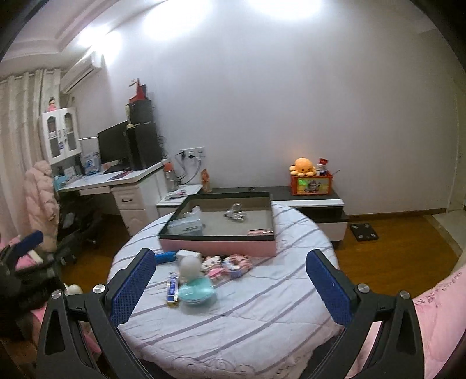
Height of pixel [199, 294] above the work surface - 2.4 centimetres
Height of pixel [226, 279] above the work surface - 0.0 centimetres
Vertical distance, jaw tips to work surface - 19.7 centimetres
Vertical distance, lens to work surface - 28.6 centimetres
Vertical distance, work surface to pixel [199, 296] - 2.5 centimetres
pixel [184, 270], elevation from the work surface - 4.7 centimetres
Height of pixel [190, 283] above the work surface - 2.4 centimetres
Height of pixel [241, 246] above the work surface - 2.8 centimetres
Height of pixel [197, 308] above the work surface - 0.0 centimetres
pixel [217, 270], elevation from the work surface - 1.5 centimetres
